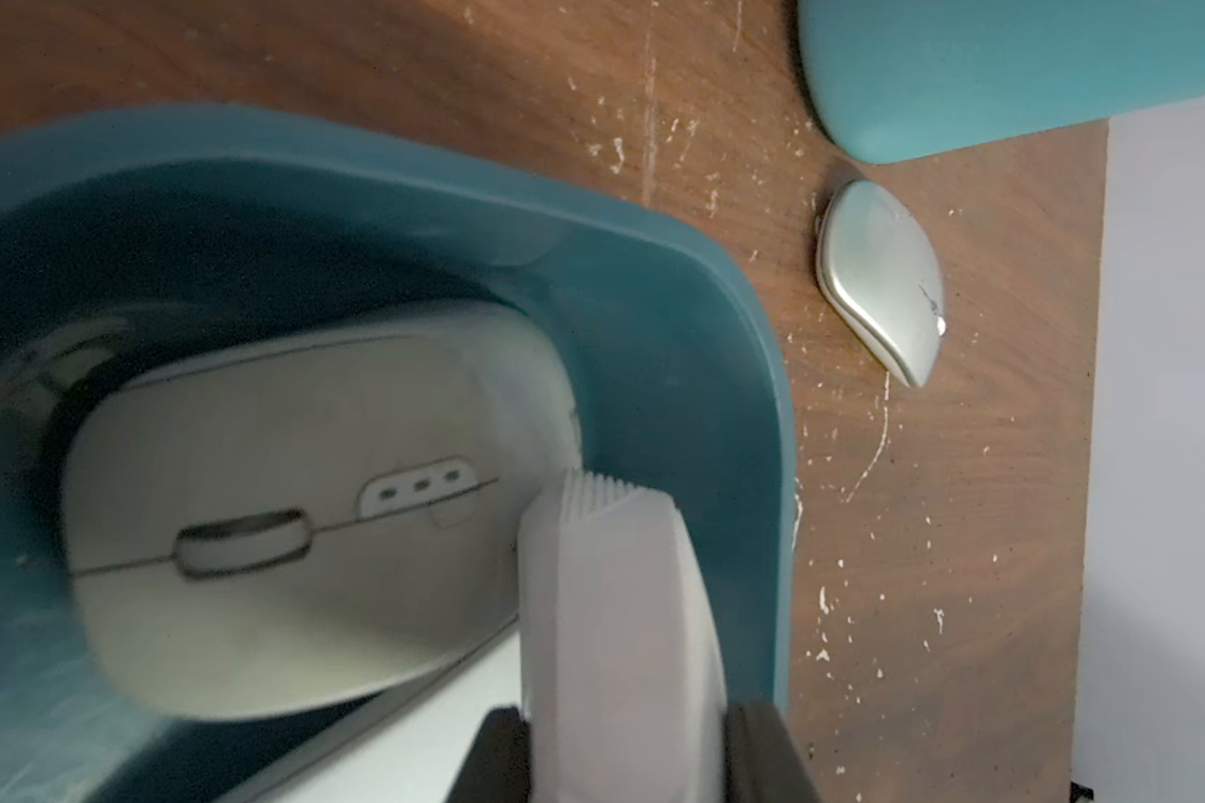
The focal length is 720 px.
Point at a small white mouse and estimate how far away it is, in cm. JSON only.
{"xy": [303, 483], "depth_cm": 11.1}
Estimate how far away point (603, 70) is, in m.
0.207
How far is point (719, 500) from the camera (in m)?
0.168
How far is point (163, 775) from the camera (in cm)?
13.0
